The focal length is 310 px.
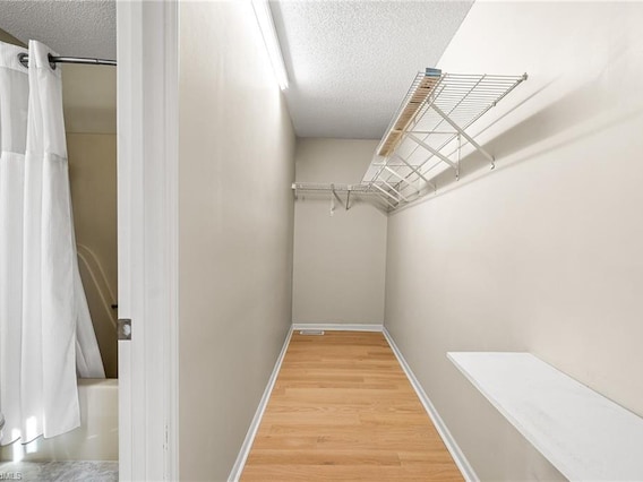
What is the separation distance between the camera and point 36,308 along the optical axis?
1584 mm

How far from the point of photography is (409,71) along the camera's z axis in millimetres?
2459

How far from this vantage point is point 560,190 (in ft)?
3.22

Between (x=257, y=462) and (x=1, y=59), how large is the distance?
2.43m

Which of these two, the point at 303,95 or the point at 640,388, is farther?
the point at 303,95

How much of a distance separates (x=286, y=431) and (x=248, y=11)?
2.48 m

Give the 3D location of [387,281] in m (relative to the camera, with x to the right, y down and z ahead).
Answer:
(0.89, 0.53, 4.11)

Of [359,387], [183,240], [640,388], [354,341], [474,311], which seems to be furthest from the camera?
[354,341]

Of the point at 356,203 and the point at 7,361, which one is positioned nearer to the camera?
the point at 7,361

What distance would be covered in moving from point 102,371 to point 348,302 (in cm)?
293

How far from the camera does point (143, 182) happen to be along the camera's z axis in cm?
89

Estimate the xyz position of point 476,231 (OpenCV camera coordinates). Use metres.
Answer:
(0.81, -0.05, 1.59)

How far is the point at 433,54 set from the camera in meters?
2.22

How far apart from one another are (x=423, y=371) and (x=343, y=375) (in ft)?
2.56

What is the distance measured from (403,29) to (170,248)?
6.42 feet

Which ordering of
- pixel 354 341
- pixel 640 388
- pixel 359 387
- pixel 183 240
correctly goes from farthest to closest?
pixel 354 341 > pixel 359 387 > pixel 183 240 > pixel 640 388

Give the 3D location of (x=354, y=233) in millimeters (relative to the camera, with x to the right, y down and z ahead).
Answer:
(465, -100, 4245)

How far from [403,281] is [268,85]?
2163 millimetres

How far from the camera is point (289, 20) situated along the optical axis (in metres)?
1.93

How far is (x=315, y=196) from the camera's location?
4.21 metres

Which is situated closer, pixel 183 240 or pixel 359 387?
pixel 183 240

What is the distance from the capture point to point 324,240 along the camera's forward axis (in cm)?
424

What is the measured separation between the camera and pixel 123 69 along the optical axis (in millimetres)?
871
